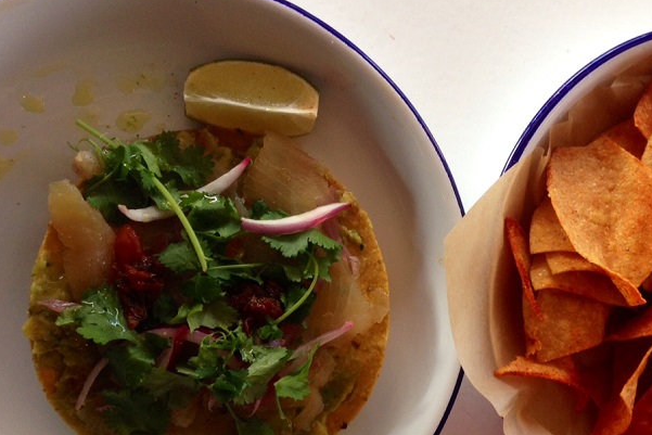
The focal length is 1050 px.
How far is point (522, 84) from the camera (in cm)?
48.8
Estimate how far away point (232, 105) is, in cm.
45.6
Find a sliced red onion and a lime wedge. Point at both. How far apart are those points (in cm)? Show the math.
Sliced red onion: pixel (205, 190), depth ≈ 46.0 cm
Lime wedge: pixel (251, 98), depth ≈ 45.8 cm
Offset across the image ≈ 4.5 cm
Depth offset = 46.0 − 45.8 = 0.2 cm
Straight-line distance = √(offset across the image² + depth offset²) = √(4.5² + 0.2²) = 4.5 cm
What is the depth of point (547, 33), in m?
0.491
